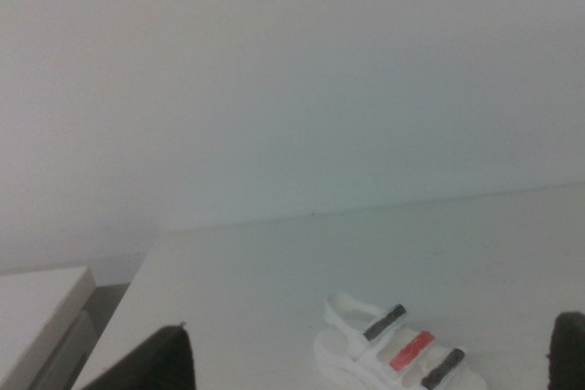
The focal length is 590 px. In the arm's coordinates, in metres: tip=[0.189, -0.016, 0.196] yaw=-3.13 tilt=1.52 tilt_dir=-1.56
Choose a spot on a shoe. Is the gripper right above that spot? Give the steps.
Shoe: pixel (401, 362)
Spot straight below the gripper: below the picture
Gap right in the picture ~ 0.012 m
Gap up in the picture ~ 0.196 m
Picture right, in the arm's axes = (cos(yaw), sin(yaw)) = (cos(-3.13), sin(-3.13)) = (-1.000, -0.012)
Picture up, in the arm's axes = (-sin(yaw), cos(yaw)) = (0.012, -1.000)
Move = gap right * picture right + gap up * picture up = 0.012 * (-1.000, -0.012) + 0.196 * (0.012, -1.000) = (-0.010, -0.196) m
Target = tip + move = (0.189, -0.016) + (-0.010, -0.196) = (0.179, -0.212) m
Distance to move = sqrt((-0.010)**2 + (-0.196)**2) = 0.196 m
Lined up (within 0.02 m)? 0.196 >= 0.02, so no
